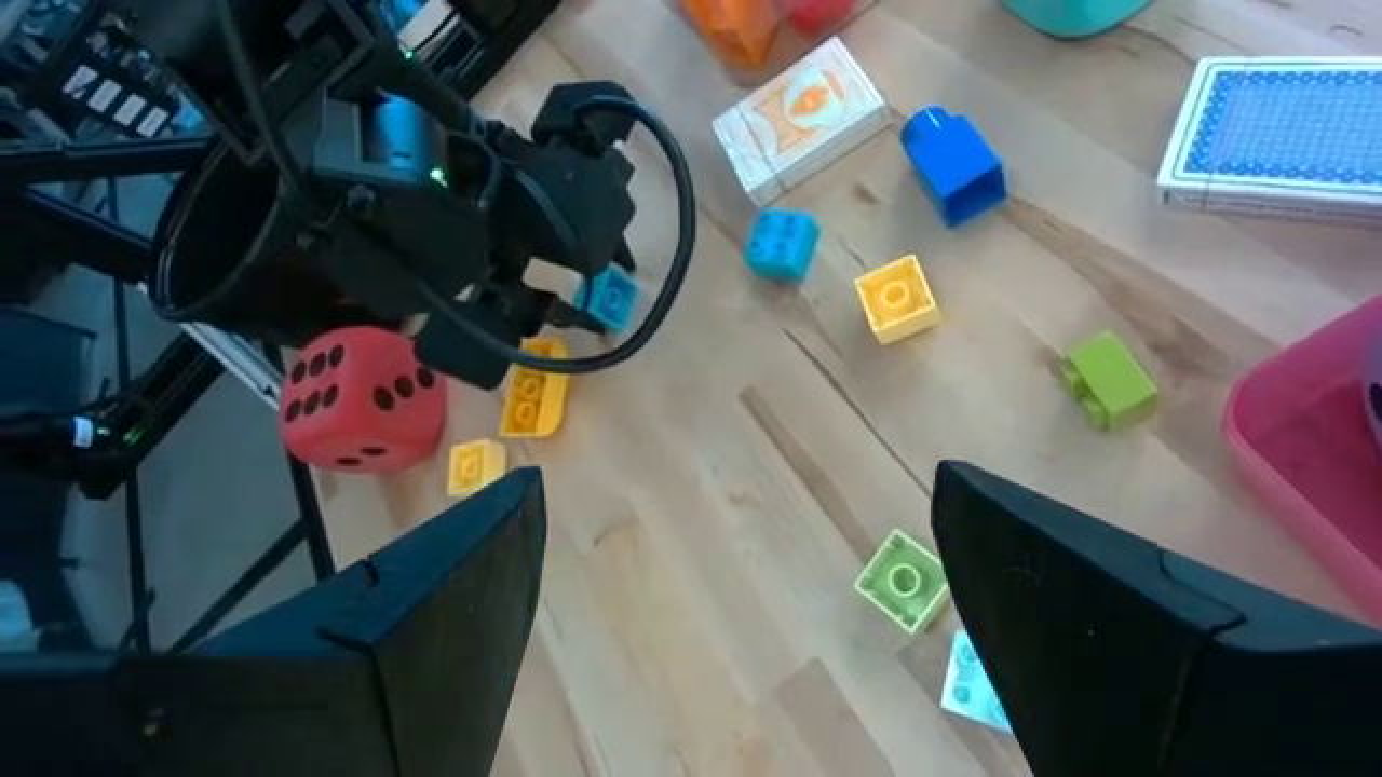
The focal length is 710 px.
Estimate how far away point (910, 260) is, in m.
0.34
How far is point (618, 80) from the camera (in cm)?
53.6
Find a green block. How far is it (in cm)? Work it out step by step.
Location: (899, 583)
Opposite edges: (875, 555), (938, 608)
Size in pixels = sqrt((938 - 875)^2 + (608 - 555)^2) = 82 px
Physical size: about 3.3 cm
Depth = focal length * physical size / size in pixels = 710 * 3.3 / 82 = 28.6 cm
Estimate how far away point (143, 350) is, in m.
2.84
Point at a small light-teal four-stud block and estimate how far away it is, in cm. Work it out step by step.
Location: (784, 234)
Opposite edges: (771, 279), (791, 210)
Size in pixels = sqrt((791 - 771)^2 + (279 - 210)^2) = 72 px
Physical size: about 3.9 cm
Depth = focal length * physical size / size in pixels = 710 * 3.9 / 72 = 38.5 cm
